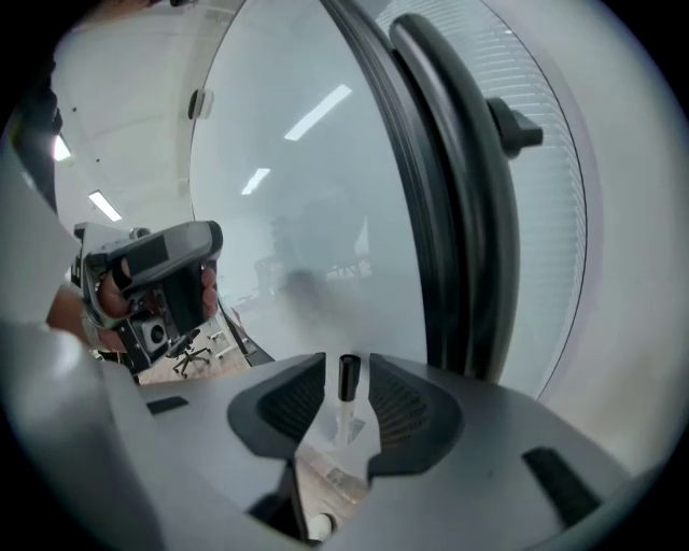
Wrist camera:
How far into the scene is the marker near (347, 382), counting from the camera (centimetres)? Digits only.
11.7
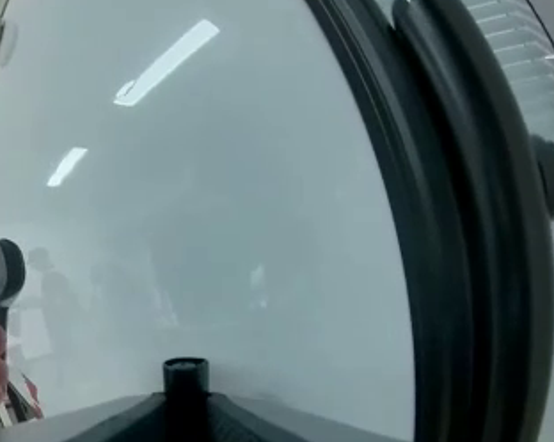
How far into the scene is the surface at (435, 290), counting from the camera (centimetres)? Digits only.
8.1
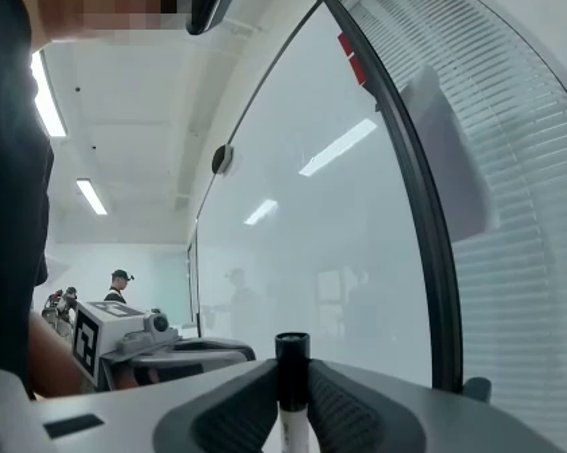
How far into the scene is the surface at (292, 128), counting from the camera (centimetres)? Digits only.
33.4
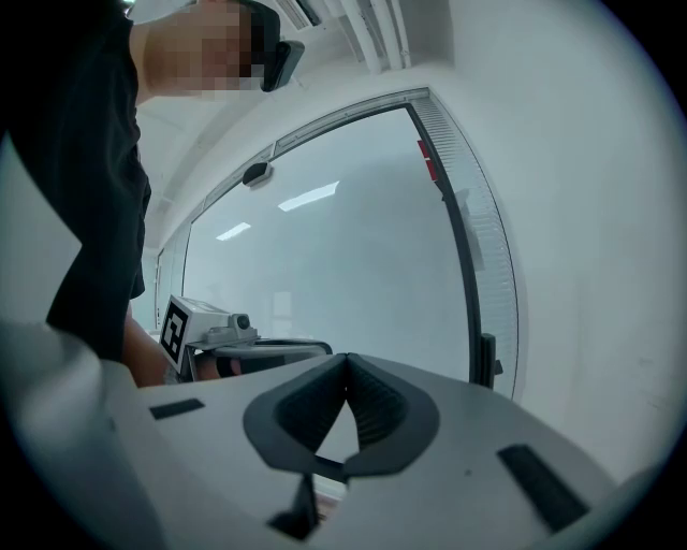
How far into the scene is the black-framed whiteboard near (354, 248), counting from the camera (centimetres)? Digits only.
33.4
